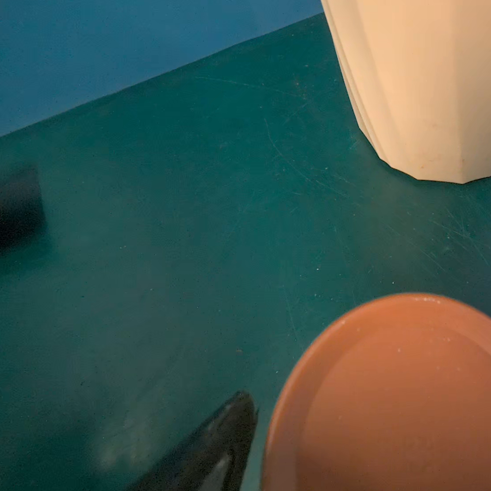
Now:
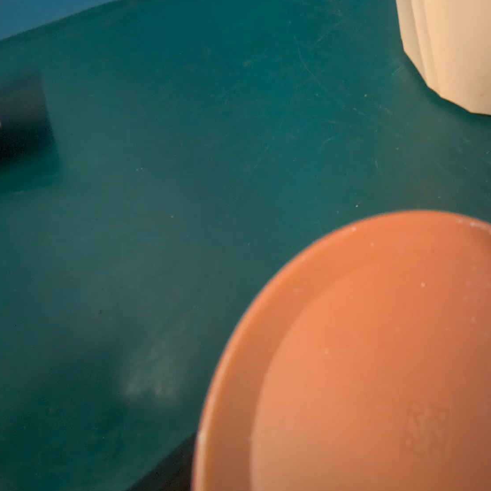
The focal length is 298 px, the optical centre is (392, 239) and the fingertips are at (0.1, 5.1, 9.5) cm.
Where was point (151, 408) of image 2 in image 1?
[125, 473]
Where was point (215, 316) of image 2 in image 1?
[188, 380]
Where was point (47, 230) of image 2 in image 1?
[36, 309]
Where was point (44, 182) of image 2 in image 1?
[36, 264]
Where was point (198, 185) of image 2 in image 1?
[176, 258]
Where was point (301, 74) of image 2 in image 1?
[269, 152]
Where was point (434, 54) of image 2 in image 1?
[378, 138]
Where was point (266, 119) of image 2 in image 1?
[238, 195]
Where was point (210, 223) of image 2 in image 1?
[186, 293]
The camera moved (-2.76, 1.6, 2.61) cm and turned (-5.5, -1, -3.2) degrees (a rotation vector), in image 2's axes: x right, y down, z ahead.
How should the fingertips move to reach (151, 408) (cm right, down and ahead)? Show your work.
In image 1: (125, 473)
Lens distortion: small
Without the rotation = (125, 473) rotated by (5.5, 1, 3.2) degrees = (140, 413)
Parallax in x = 140 − 151 = -11 px
Pixels from centre = 140 − 392 = -252 px
Depth = (focal length × move right − pixels from centre × move ahead) ÷ parallax = (298 × (-2.76) − (-252) × 2.61) ÷ (-11) = (-822.48 − (-657.72)) ÷ (-11) = -164.76 ÷ (-11) = 15.0 cm
Right of the camera ≈ -12.2 cm
Down from the camera ≈ 8.0 cm
Offset = (right, down, depth) − fingertips = (-12.2, 8.0, 15.0) − (0.1, 5.1, 9.5) = (-12.3, 2.9, 5.5) cm
Between the fingers? no
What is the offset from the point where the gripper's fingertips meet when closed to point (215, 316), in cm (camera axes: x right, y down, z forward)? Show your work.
In image 1: (188, 380)
Lens distortion: small
Without the rotation = (188, 380) rotated by (5.5, 1, 3.2) degrees = (197, 334)
Parallax in x = 197 − 215 = -18 px
Pixels from centre = 197 − 392 = -195 px
Depth = (focal length × move right − pixels from centre × move ahead) ÷ parallax = (298 × (-2.76) − (-195) × 2.61) ÷ (-18) = (-822.48 − (-508.95)) ÷ (-18) = -313.53 ÷ (-18) = 17.4 cm
Right of the camera ≈ -10.4 cm
Down from the camera ≈ 4.2 cm
Offset = (right, down, depth) − fingertips = (-10.4, 4.2, 17.4) − (0.1, 5.1, 9.5) = (-10.5, -0.9, 7.9) cm
Between the fingers? no
